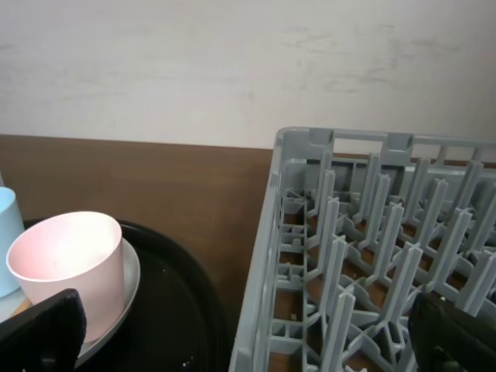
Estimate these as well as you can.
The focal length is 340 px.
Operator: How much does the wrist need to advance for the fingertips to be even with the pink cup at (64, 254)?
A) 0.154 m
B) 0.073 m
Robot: A
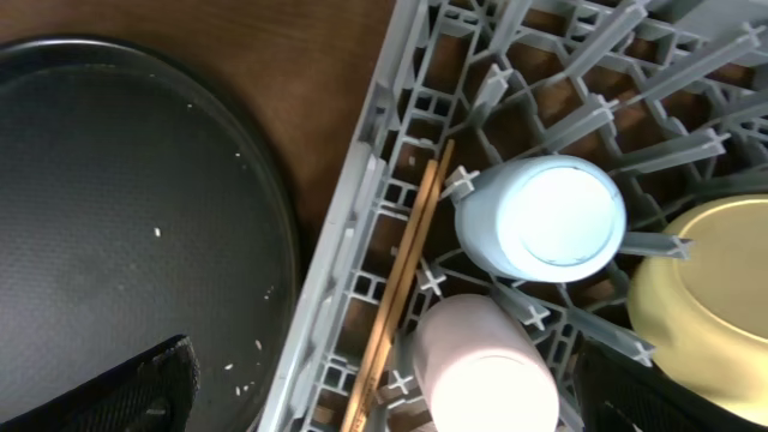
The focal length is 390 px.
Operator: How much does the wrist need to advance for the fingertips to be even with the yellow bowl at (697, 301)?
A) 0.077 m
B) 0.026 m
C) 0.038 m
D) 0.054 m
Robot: A
